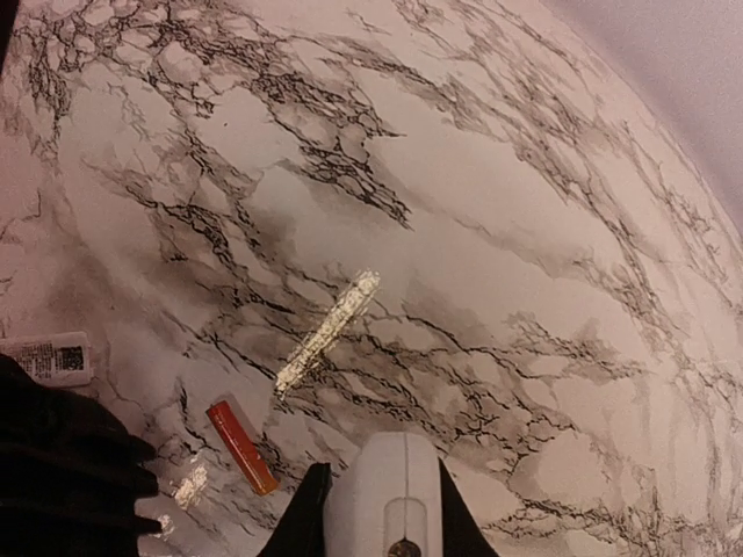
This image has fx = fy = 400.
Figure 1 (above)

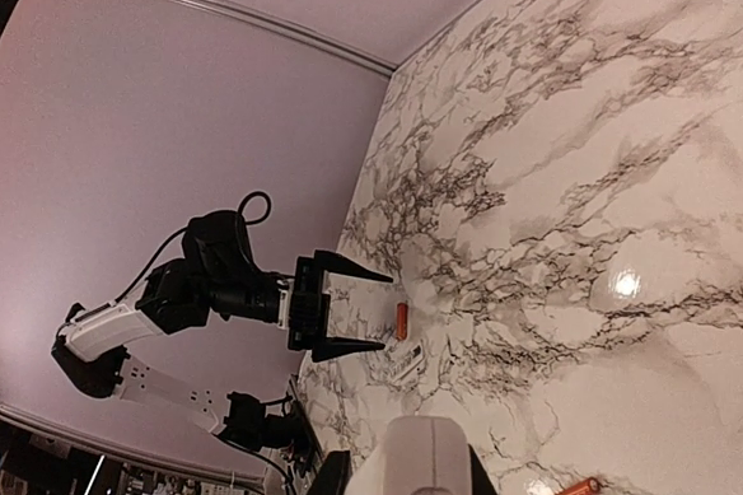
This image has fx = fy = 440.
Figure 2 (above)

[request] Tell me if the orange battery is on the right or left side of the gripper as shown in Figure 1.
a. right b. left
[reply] b. left
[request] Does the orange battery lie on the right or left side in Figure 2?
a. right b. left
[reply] a. right
